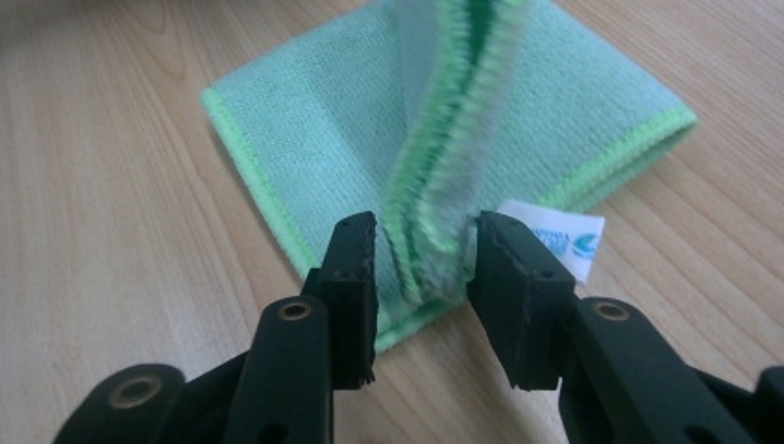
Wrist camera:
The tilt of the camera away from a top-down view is 27°.
